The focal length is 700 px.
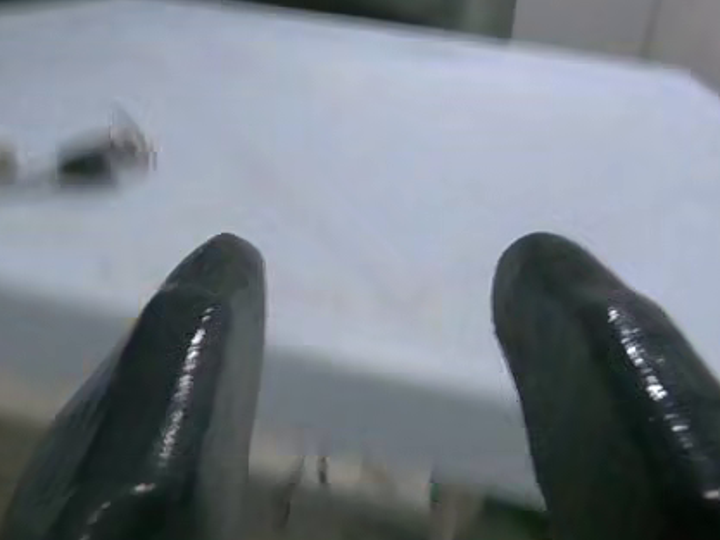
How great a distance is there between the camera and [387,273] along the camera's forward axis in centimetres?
27.5

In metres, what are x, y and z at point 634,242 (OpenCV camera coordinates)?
(0.134, -0.014, 0.348)

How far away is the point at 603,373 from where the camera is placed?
0.071 m

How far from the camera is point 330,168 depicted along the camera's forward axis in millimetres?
383

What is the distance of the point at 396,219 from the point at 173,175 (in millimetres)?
111

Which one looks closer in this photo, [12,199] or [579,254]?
[579,254]

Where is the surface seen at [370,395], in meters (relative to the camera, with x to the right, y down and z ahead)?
(0.003, 0.038, 0.216)

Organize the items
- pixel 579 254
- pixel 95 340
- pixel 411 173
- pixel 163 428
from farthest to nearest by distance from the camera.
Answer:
pixel 411 173 > pixel 95 340 > pixel 579 254 > pixel 163 428

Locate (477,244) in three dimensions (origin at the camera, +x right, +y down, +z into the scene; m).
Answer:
(0.052, -0.012, 0.316)

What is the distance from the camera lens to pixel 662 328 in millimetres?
73

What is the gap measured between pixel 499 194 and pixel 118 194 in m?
0.199

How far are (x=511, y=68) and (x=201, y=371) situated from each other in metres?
0.741

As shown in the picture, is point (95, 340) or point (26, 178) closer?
point (95, 340)

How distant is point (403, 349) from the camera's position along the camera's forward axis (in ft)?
0.742

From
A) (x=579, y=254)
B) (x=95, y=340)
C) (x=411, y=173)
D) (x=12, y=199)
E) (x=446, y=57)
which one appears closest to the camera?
(x=579, y=254)

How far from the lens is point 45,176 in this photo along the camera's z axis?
31.5 cm

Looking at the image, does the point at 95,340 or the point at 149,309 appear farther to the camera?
the point at 95,340

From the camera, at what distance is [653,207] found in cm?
40.0

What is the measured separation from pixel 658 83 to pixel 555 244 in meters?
0.776

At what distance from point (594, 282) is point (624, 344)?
1.4 centimetres

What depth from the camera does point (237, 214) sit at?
306mm

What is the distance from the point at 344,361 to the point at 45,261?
0.382ft

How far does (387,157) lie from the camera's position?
41.5cm
